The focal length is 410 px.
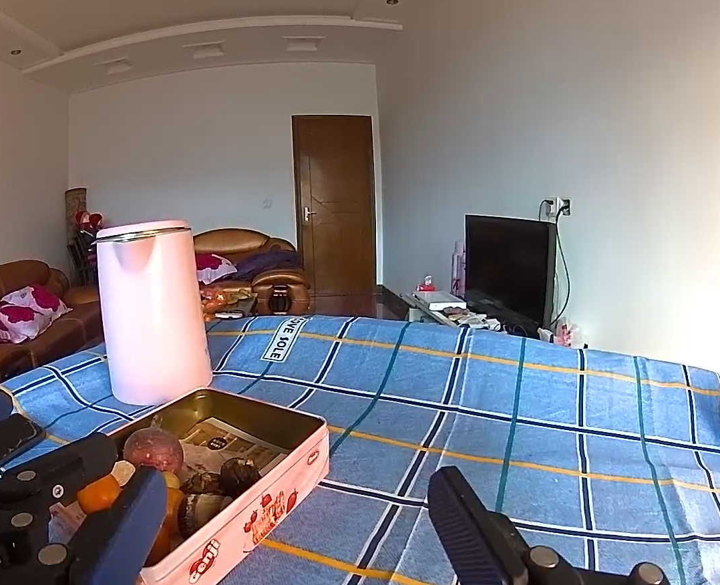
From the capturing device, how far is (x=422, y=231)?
3.48 m

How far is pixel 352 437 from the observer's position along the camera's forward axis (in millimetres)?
374

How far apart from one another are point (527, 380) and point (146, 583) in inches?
16.63

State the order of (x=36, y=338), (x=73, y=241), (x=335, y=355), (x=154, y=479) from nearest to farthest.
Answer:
1. (x=154, y=479)
2. (x=335, y=355)
3. (x=36, y=338)
4. (x=73, y=241)

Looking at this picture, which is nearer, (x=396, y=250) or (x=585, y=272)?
(x=585, y=272)

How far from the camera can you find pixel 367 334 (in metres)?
0.54

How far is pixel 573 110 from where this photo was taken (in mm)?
1476

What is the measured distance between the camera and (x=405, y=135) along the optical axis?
3.66 meters

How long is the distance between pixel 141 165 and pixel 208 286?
187.7 cm

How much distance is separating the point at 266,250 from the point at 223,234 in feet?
1.55

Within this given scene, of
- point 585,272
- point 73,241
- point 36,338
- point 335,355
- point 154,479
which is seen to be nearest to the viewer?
point 154,479

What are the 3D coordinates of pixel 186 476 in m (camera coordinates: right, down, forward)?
(-0.146, 0.155, 0.300)

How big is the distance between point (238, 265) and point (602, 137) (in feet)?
10.38

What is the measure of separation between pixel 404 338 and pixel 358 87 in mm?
4531

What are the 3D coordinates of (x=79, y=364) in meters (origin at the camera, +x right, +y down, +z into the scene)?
(-0.388, 0.088, 0.469)

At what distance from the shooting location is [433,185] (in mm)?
3170

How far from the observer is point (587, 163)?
1466mm

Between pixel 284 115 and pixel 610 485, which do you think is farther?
pixel 284 115

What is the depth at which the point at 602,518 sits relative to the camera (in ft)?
0.81

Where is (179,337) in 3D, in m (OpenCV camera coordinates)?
(-0.212, 0.049, 0.449)

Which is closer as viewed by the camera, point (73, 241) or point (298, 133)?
point (73, 241)

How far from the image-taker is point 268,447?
35.0cm

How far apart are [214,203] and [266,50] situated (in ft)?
5.88
